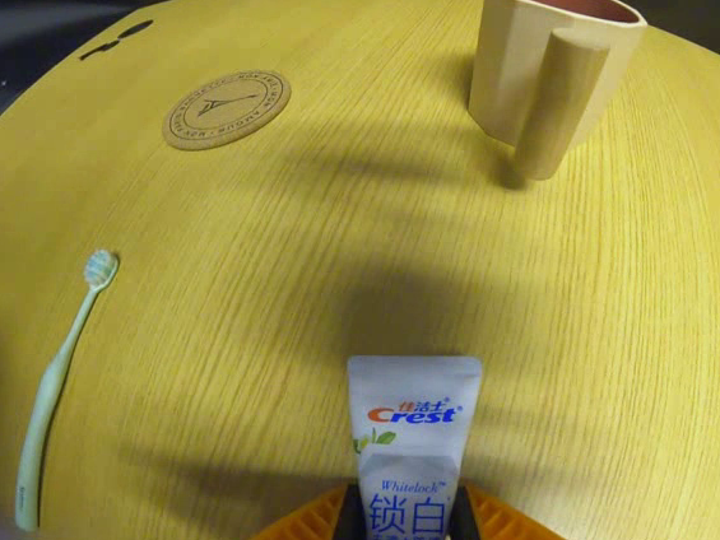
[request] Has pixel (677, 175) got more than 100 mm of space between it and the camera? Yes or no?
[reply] Yes
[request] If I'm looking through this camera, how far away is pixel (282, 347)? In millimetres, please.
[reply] 169
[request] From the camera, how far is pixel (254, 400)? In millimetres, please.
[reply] 158
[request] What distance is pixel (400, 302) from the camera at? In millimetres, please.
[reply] 173
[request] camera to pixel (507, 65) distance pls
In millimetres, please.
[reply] 168
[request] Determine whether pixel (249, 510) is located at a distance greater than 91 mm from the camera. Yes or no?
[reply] Yes
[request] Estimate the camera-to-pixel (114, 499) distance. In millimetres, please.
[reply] 139
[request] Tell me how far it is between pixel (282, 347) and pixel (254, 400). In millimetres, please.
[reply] 28
